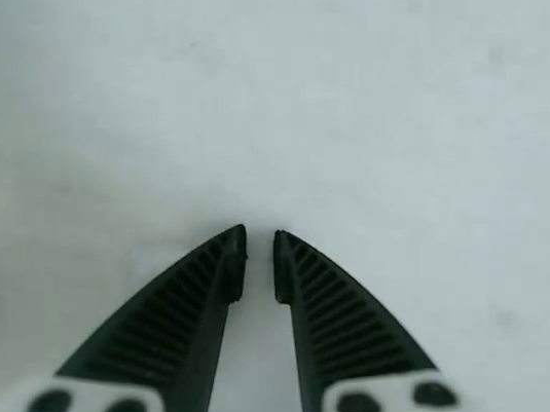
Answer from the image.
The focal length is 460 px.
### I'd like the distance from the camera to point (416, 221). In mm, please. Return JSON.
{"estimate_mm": 147}

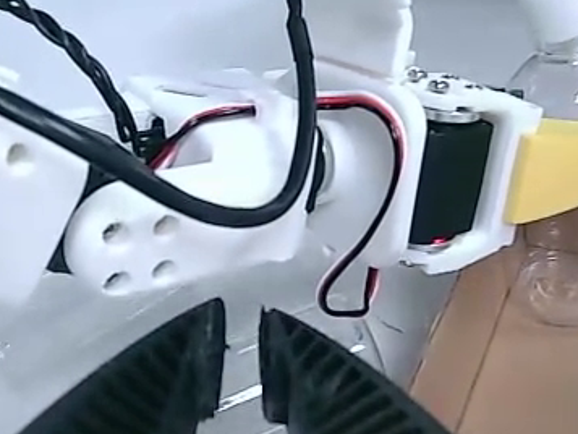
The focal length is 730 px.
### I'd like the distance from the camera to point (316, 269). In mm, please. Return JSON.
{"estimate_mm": 320}

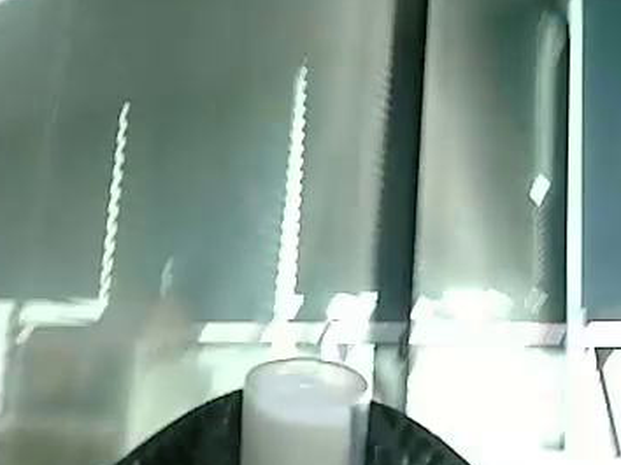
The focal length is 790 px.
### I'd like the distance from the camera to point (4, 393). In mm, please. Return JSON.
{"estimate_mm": 754}

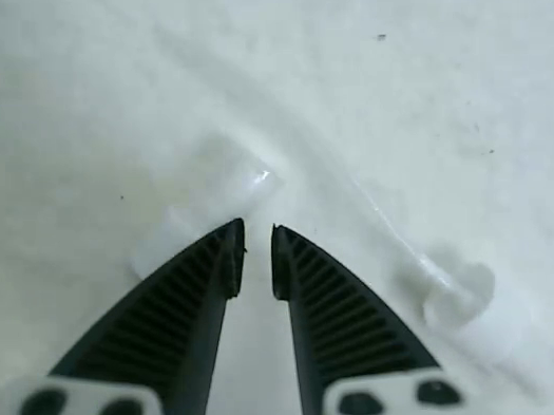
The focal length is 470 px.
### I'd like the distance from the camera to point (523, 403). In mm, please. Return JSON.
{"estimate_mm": 168}

